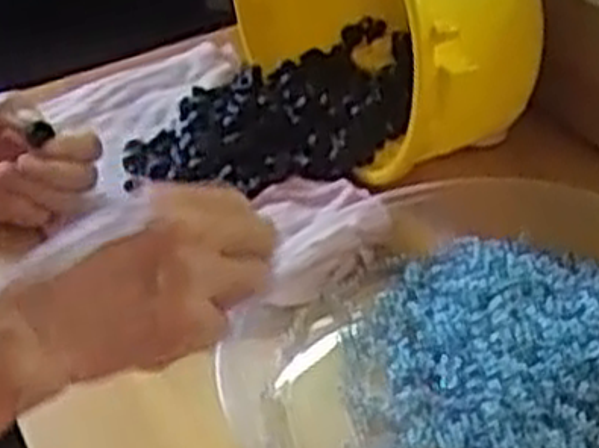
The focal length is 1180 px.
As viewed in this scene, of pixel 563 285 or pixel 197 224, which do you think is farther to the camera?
pixel 563 285

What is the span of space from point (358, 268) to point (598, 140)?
6.79 inches

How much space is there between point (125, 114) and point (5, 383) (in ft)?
1.16

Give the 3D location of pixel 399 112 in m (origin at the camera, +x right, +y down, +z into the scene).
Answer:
(0.060, -0.067, 0.708)

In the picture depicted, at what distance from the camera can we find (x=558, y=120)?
2.256 feet

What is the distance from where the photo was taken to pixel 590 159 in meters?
0.69

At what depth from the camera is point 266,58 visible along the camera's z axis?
78.7cm

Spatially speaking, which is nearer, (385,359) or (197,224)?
(197,224)

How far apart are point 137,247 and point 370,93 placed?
0.30 metres

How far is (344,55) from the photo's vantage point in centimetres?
79.6

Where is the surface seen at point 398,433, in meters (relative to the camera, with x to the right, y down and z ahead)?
(0.044, 0.093, 0.527)

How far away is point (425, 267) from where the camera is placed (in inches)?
23.75

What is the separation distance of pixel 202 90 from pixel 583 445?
373 millimetres

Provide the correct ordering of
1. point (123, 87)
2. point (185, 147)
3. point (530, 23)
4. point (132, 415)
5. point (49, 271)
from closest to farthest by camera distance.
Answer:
point (49, 271) < point (132, 415) < point (530, 23) < point (185, 147) < point (123, 87)

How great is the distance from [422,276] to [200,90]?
0.24 meters

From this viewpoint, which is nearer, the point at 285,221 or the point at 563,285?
the point at 563,285

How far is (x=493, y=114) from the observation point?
2.189 ft

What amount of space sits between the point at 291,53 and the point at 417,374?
1.022 ft

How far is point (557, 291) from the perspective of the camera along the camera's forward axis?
1.829 ft

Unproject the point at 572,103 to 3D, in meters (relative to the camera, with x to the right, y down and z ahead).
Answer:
(0.159, -0.070, 0.679)

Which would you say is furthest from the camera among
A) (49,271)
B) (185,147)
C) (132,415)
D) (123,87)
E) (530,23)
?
(123,87)

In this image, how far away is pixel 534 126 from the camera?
0.69 meters

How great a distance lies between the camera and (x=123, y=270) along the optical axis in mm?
479
